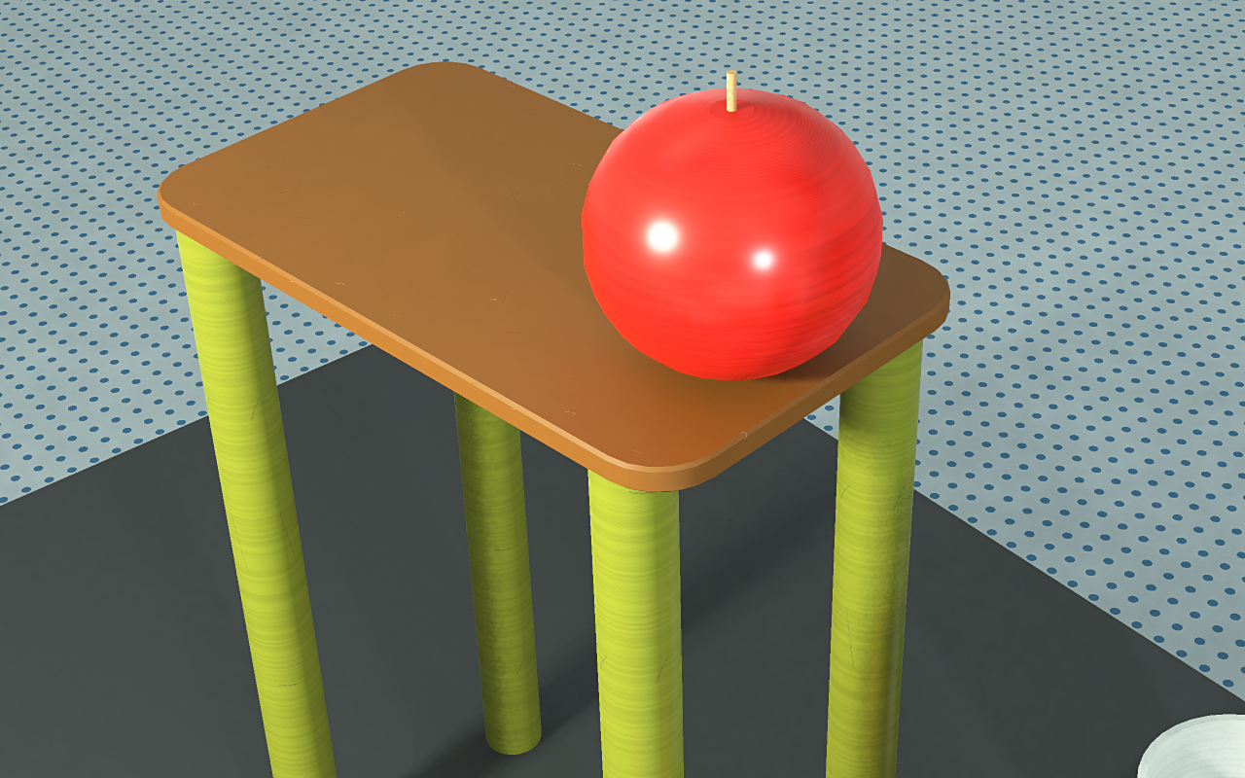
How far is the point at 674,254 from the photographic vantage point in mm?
498

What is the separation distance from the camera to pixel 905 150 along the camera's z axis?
2707mm

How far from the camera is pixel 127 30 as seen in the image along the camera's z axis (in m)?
3.089

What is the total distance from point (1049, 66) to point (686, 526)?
6.796 ft

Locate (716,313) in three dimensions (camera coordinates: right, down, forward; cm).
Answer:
(2.3, -1.8, 50.2)

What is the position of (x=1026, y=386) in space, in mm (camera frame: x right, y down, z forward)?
(444, -3, 2254)

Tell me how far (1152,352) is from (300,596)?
5.704ft

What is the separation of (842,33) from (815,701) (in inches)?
88.27

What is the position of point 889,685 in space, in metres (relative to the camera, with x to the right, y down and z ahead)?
(0.086, 0.095, 0.661)

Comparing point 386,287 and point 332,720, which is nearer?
point 386,287

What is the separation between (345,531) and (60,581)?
0.134 metres

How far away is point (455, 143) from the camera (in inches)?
25.80

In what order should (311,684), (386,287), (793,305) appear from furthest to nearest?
(311,684) > (386,287) > (793,305)

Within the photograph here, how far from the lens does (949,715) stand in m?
0.866

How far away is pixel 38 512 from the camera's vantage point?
1000 millimetres

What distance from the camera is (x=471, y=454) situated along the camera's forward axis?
30.24 inches

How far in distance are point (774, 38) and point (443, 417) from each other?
2.039 metres

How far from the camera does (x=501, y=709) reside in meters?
0.841

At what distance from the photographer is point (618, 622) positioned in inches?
21.57

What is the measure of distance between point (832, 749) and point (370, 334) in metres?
0.225

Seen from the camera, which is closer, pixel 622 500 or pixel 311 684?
pixel 622 500

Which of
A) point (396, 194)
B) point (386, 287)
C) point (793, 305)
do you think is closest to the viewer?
point (793, 305)

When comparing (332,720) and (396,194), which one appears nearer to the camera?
(396,194)
